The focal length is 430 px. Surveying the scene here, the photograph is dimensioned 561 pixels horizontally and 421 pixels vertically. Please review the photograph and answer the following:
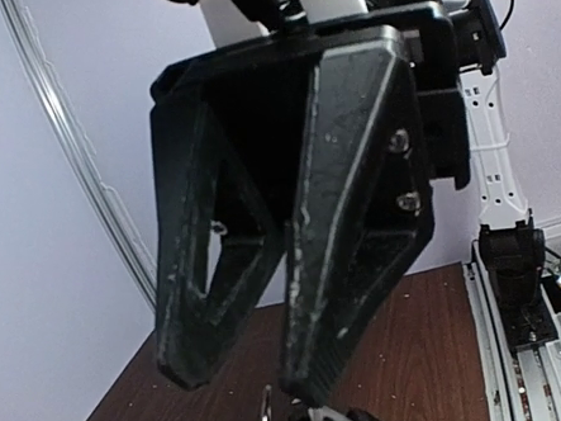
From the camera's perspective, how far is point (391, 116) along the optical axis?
9.2 cm

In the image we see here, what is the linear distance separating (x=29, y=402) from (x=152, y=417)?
228 mm

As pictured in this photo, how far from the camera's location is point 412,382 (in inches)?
20.09

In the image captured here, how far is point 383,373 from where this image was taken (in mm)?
549

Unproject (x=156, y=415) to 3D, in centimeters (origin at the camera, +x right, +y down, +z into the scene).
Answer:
(-21.0, 34.6, 64.4)

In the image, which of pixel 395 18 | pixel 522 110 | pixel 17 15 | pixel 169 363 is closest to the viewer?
pixel 169 363

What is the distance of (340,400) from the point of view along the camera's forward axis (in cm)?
53.6

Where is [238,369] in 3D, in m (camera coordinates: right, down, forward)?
(-0.070, 0.269, 0.685)

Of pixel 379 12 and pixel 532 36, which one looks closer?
pixel 379 12

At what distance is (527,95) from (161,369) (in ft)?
2.395

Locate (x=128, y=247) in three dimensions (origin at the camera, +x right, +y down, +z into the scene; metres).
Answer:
(-0.356, 0.085, 0.952)

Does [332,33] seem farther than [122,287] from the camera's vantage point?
No

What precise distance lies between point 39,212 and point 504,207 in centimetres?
81.1

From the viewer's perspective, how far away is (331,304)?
7.9cm

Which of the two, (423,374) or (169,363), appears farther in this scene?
(423,374)

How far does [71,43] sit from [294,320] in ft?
3.045

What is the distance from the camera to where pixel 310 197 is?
0.085m

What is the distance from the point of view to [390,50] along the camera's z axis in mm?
92

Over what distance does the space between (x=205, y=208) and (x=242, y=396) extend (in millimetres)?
589

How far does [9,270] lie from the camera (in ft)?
2.170

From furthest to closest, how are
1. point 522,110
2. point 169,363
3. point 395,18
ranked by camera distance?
point 522,110, point 395,18, point 169,363

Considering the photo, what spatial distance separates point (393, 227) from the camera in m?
0.120

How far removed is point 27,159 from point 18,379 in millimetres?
440
